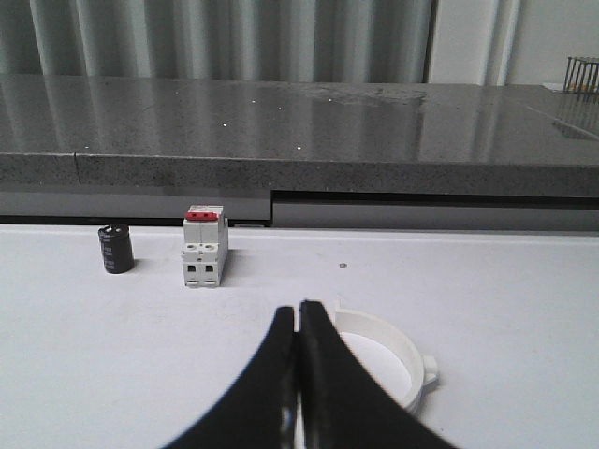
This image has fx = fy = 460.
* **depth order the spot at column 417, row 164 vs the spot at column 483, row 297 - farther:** spot at column 417, row 164
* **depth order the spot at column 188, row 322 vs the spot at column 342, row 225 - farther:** spot at column 342, row 225
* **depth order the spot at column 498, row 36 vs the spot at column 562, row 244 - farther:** spot at column 498, row 36
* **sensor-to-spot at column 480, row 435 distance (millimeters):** 316
